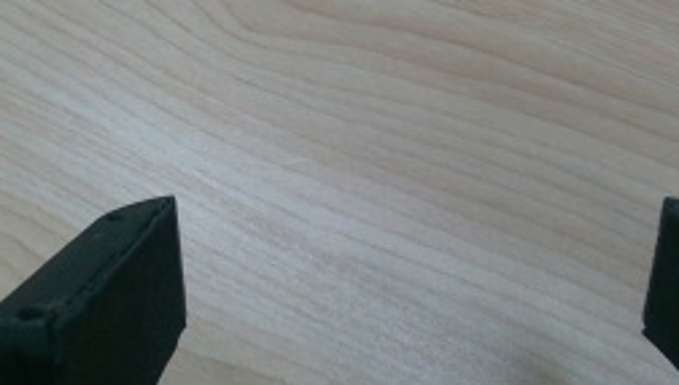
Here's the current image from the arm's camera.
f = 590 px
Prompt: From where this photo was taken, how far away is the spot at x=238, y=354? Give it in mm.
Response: 132 millimeters

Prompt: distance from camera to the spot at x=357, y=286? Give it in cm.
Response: 14 centimeters

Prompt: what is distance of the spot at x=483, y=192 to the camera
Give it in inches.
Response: 6 inches

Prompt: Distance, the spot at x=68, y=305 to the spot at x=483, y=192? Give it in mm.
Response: 105 millimeters

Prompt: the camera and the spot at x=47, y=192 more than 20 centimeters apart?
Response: nope

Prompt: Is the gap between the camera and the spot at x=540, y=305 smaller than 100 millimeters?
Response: nope

